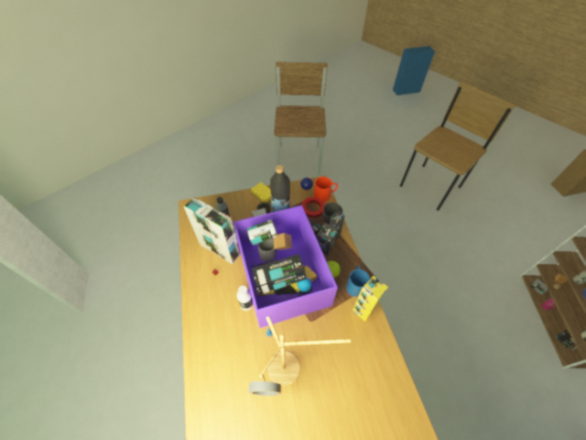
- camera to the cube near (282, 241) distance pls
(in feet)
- Roughly 4.2 ft
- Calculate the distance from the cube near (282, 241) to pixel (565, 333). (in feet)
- Roughly 6.8 ft
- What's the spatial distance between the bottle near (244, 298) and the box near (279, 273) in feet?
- Roughly 0.5 ft
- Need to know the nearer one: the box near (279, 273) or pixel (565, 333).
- The box near (279, 273)
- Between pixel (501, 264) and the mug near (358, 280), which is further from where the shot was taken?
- Pixel (501, 264)
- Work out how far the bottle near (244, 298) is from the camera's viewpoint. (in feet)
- Roughly 3.8 ft
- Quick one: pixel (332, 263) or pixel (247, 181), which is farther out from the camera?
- Pixel (247, 181)
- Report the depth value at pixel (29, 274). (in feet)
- Roughly 5.6 ft
